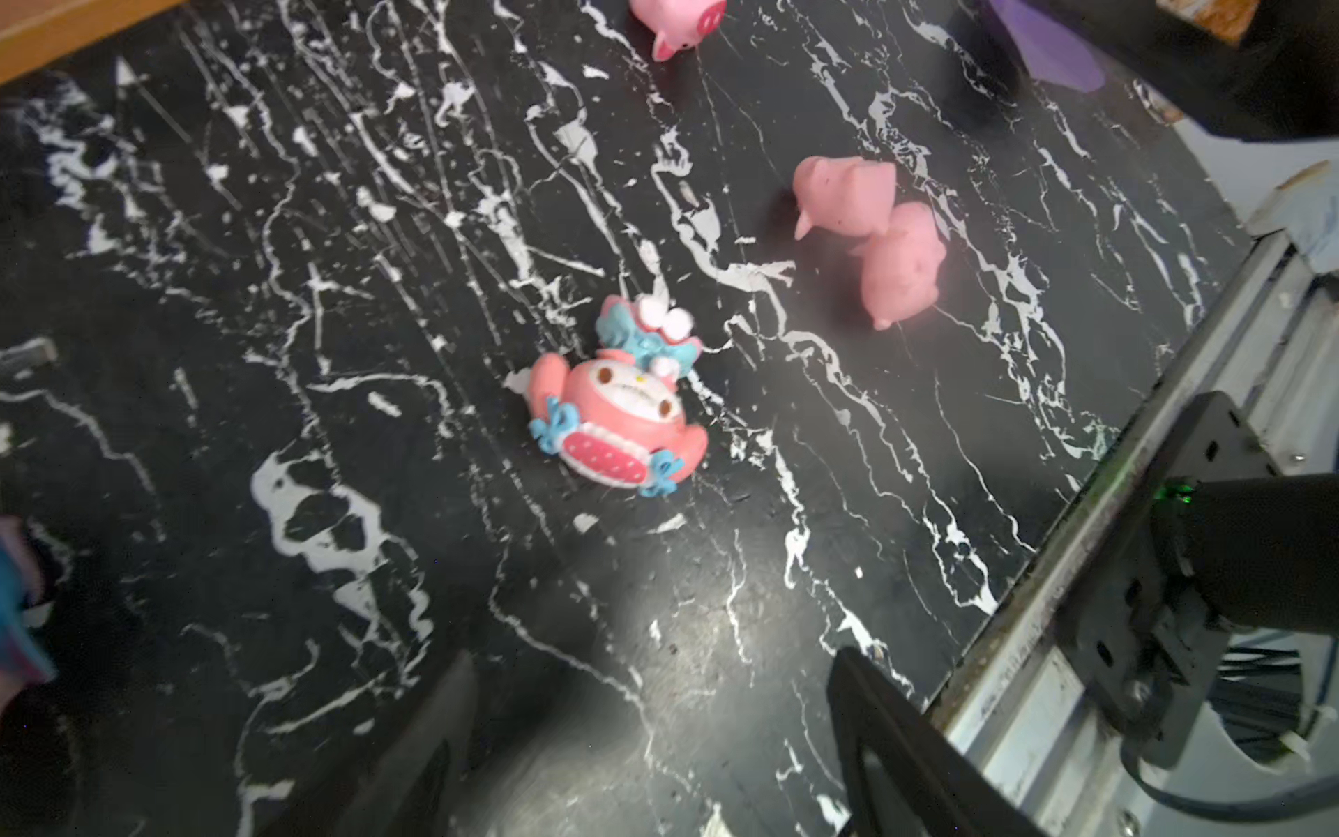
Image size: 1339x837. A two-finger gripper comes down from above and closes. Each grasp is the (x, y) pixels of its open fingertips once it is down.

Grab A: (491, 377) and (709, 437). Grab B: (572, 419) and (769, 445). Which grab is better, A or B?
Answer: A

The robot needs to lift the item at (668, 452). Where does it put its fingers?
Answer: [[527, 331], [702, 482]]

